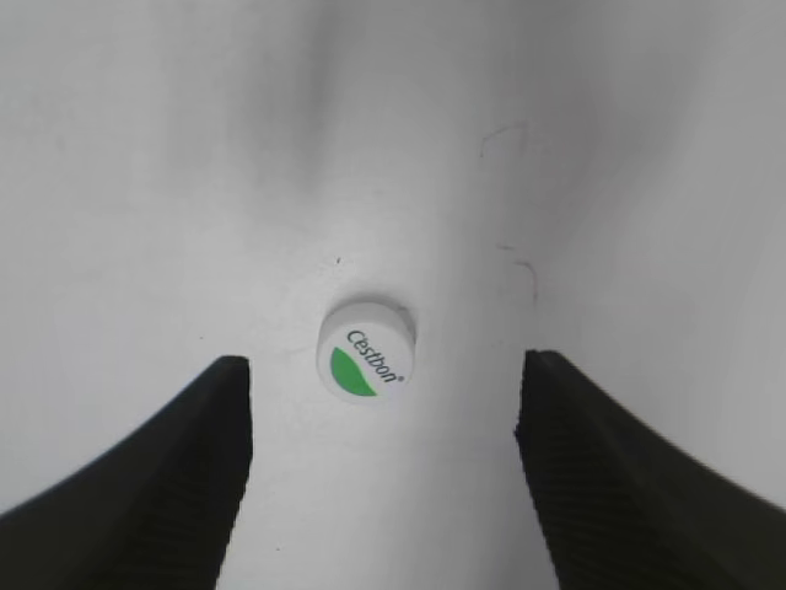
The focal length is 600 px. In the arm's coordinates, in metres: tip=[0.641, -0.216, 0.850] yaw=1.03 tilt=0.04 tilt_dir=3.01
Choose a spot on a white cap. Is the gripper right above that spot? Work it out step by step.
White cap: pixel (366, 341)
Going straight down, the gripper lands at: (389, 267)
Gap right in the image ~ -0.006 m
Gap up in the image ~ -0.017 m
Image right, in the arm's axes = (cos(yaw), sin(yaw)) = (cos(1.03), sin(1.03)) = (0.515, 0.857)
Image up, in the arm's axes = (-sin(yaw), cos(yaw)) = (-0.857, 0.515)
Move = gap right * image right + gap up * image up = -0.006 * (0.515, 0.857) + (-0.017) * (-0.857, 0.515) = (0.011, -0.014) m
Target = tip + move = (0.641, -0.216) + (0.011, -0.014) = (0.652, -0.230) m
Length of the move = sqrt(0.011**2 + (-0.014)**2) = 0.018 m
Lined up (within 0.02 m)? 0.018 < 0.02, so yes
